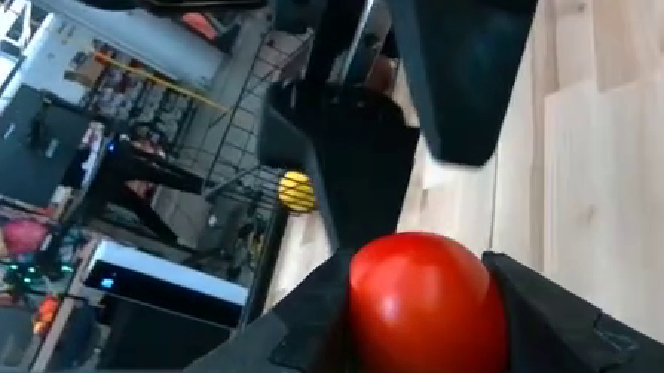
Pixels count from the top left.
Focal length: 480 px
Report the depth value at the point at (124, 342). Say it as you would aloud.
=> two hundred seventy-two centimetres
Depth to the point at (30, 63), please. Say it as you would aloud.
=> five hundred seven centimetres
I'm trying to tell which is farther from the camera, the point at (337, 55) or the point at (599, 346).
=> the point at (337, 55)
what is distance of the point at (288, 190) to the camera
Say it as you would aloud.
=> sixty-one centimetres
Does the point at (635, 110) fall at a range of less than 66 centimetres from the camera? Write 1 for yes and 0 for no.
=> 1
